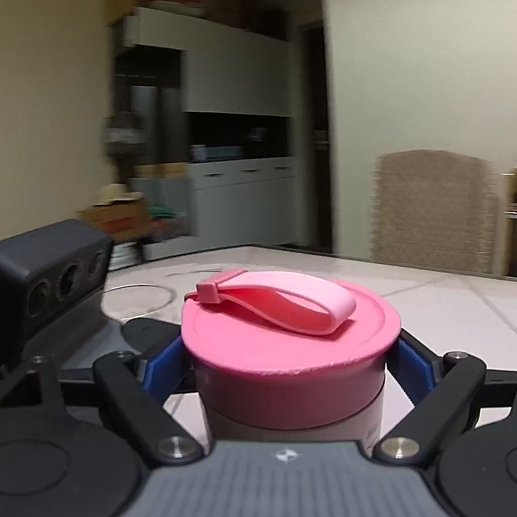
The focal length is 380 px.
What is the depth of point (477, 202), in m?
1.106
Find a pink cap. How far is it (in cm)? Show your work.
Location: (285, 349)
Edges: (186, 346), (384, 353)
Span in the image = sqrt((384 - 186)^2 + (353 - 346)^2) = 198 px
Physical span ≈ 6.6 cm
Distance = focal length * physical span / span in the image = 380 * 6.6 / 198 = 12.7 cm
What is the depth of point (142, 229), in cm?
223.1
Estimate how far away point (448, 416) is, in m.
0.070
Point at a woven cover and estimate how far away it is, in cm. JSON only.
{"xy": [435, 199], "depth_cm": 118.8}
